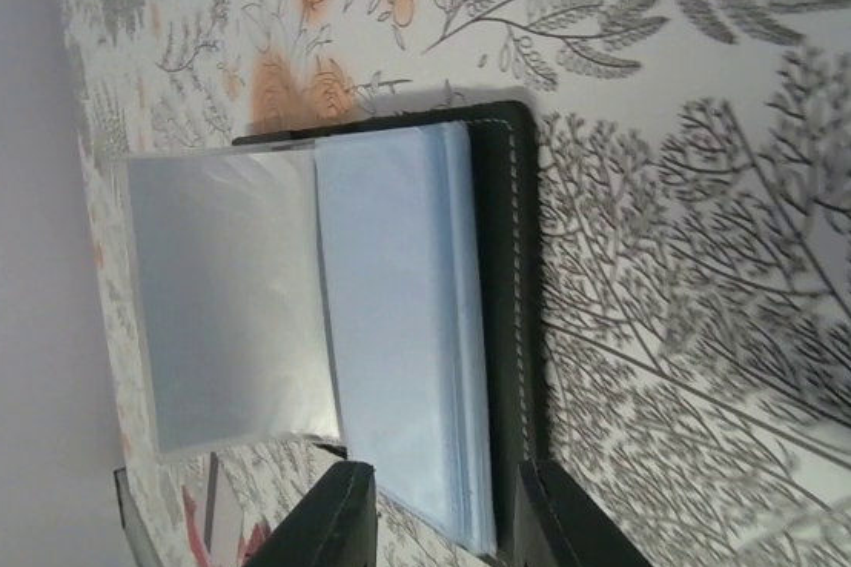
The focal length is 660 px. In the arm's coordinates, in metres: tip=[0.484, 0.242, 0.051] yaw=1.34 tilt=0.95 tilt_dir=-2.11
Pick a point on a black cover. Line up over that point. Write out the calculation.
Black cover: pixel (503, 131)
Spot straight below the gripper: (631, 423)
Gap right in the picture ≈ -0.027 m
Gap up in the picture ≈ 0.052 m
Picture right, in the arm's axes = (cos(yaw), sin(yaw)) = (cos(1.34), sin(1.34)) = (0.229, 0.973)
Picture up, in the arm's axes = (-sin(yaw), cos(yaw)) = (-0.973, 0.229)
Move = gap right × picture right + gap up × picture up = -0.027 × (0.229, 0.973) + 0.052 × (-0.973, 0.229) = (-0.057, -0.014) m
Target = tip + move = (0.484, 0.242) + (-0.057, -0.014) = (0.427, 0.228) m
Length of the move = √((-0.057)² + (-0.014)²) = 0.059 m
Lined up already (within 0.02 m)? 0.059 ≥ 0.02, so no
